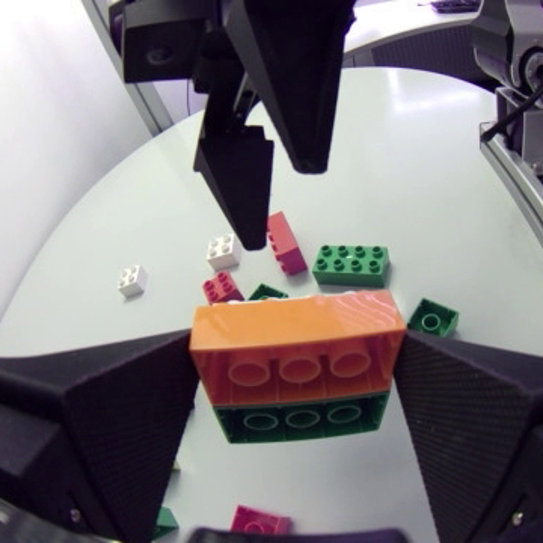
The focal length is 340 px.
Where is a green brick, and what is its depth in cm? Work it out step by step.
Location: (349, 264)
Endpoints: (314, 266), (388, 266)
Size in pixels = 388 − 314 = 74 px
Physical size ≈ 6.5 cm
Distance = focal length × physical size / size in pixels = 340 × 6.5 / 74 = 29.9 cm
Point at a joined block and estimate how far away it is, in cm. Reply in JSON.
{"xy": [302, 349], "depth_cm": 9.9}
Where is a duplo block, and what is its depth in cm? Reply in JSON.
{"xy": [282, 239], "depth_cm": 32.8}
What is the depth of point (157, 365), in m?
0.078
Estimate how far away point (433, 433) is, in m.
0.076
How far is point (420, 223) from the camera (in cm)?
32.4
